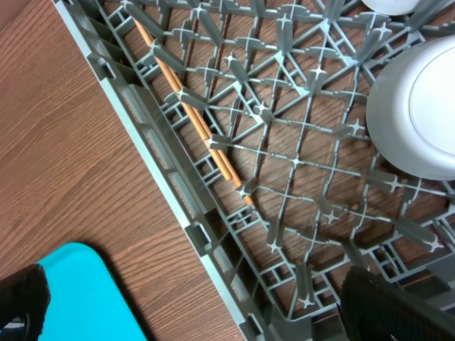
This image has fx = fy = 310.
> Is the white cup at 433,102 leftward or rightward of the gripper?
Right
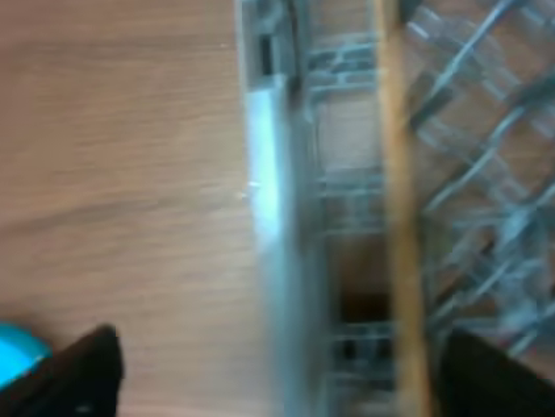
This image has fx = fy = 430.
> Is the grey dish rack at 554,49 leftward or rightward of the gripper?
Right
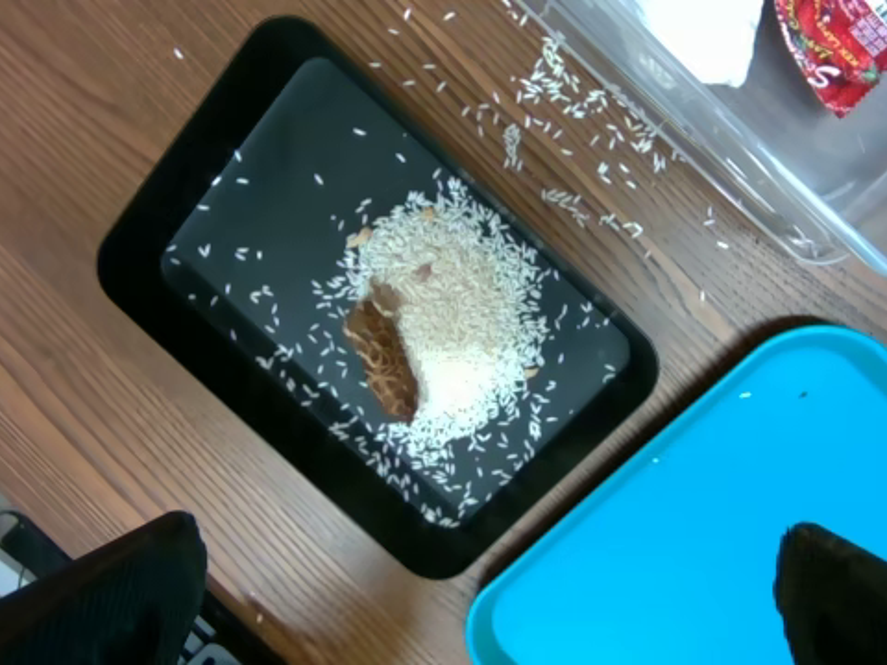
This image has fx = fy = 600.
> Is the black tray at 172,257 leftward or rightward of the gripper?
Left
